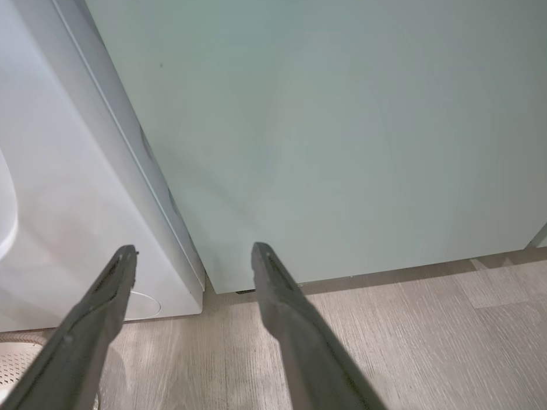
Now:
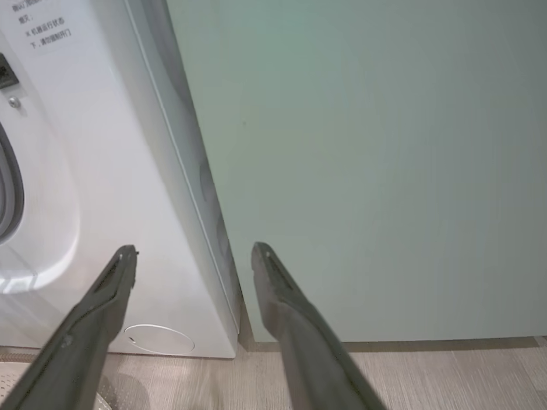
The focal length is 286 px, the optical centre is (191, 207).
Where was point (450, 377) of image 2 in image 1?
[398, 306]
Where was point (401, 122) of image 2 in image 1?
[319, 53]
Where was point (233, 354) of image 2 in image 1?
[200, 310]
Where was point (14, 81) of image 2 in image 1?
out of view
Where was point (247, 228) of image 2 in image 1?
[189, 179]
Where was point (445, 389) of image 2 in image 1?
[394, 317]
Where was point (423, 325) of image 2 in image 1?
[368, 259]
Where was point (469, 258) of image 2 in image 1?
[400, 189]
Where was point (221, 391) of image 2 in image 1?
[192, 345]
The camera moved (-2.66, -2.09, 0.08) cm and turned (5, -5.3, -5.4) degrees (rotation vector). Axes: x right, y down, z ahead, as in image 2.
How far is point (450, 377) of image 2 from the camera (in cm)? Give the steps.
In image 1: (398, 306)
Lens distortion: too large to triangulate
Estimated depth ≈ 38.5 cm
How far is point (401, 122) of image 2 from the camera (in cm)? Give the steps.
In image 1: (319, 53)
Lens distortion: small
Corrected for the turn = (319, 53) rotated by (-5, 5.3, 5.4) degrees = (359, 91)
Parallax in x = 359 - 401 = -42 px
Pixels from centre = 359 - 191 = 168 px
Depth = (focal length * move right - pixels from centre * move ahead) / parallax = (286 * (-2.66) - 168 * 0.08) / (-42) = (-760.76 - 13.44) / (-42) = -774.2 / (-42) = 18.4 cm
